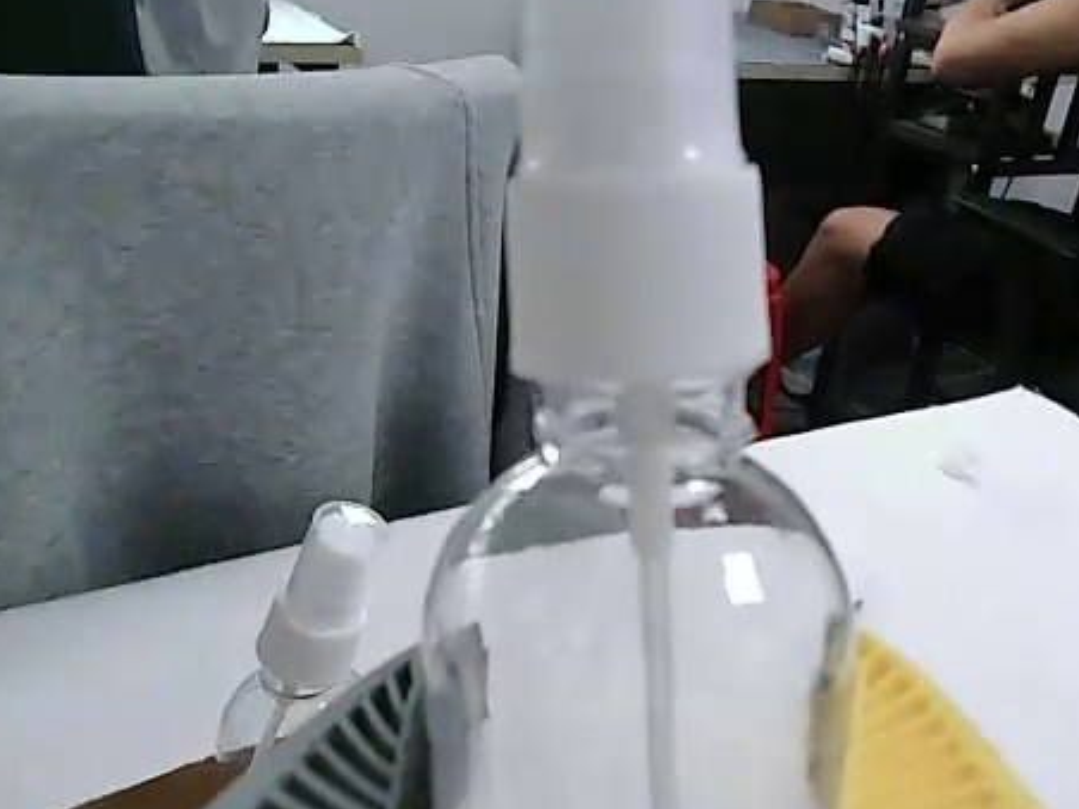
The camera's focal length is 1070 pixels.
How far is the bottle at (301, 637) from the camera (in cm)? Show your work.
Actual span ~ 2.4 cm
Opposite edges: (266, 622), (351, 660)
Span in pixels = sqrt((351 - 266)**2 + (660 - 622)**2) = 93 px
Depth = focal length * actual span / span in pixels = 1070 * 2.4 / 93 = 27.6 cm
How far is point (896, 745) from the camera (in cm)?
9.6
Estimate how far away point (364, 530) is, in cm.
26.8
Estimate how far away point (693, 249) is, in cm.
8.4
